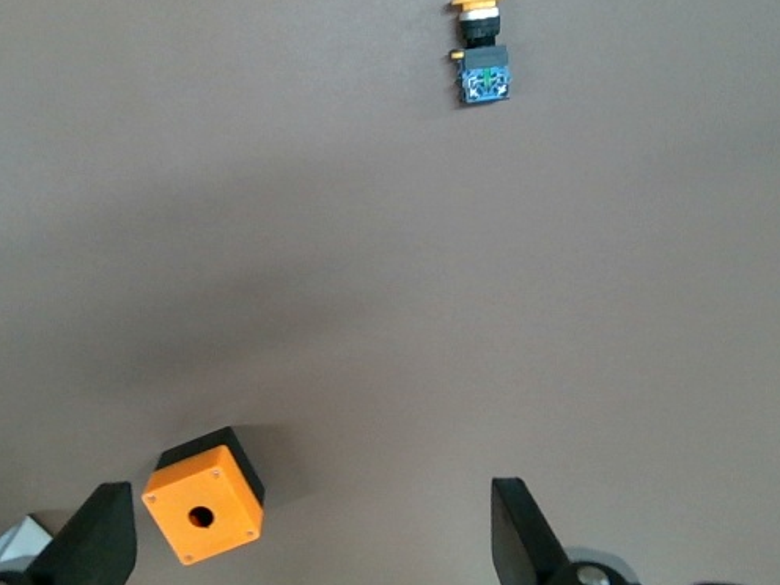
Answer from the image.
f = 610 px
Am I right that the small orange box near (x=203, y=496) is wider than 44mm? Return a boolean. true
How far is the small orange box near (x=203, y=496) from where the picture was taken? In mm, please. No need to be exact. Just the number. 493
